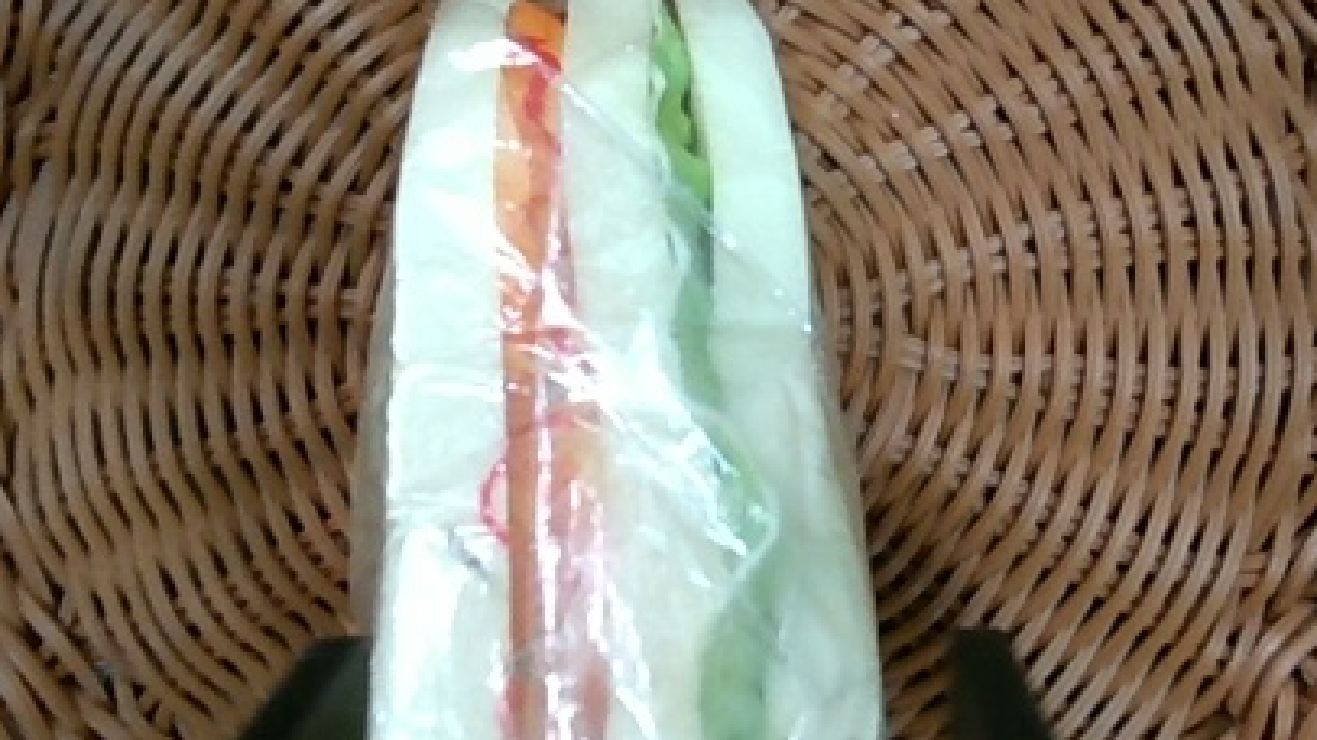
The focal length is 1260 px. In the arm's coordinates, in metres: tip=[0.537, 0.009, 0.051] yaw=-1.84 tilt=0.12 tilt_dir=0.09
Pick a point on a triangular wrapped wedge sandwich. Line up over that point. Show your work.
Triangular wrapped wedge sandwich: pixel (604, 524)
Where the gripper would land: (649, 616)
Offset right in the picture ≈ 0.000 m
Offset up in the picture ≈ 0.023 m
Picture right, in the arm's axes = (cos(yaw), sin(yaw)) = (cos(-1.84), sin(-1.84)) = (-0.266, -0.964)
Picture up, in the arm's axes = (-sin(yaw), cos(yaw)) = (0.964, -0.266)
Move = offset right * picture right + offset up * picture up = 0.000 * (-0.266, -0.964) + 0.023 * (0.964, -0.266) = (0.022, -0.006) m
Target = tip + move = (0.537, 0.009) + (0.022, -0.006) = (0.559, 0.003) m
Distance to move = sqrt(0.022^2 + (-0.006)^2) = 0.023 m
Lined up to begin with (within 0.02 m)? 0.023 >= 0.02, so no
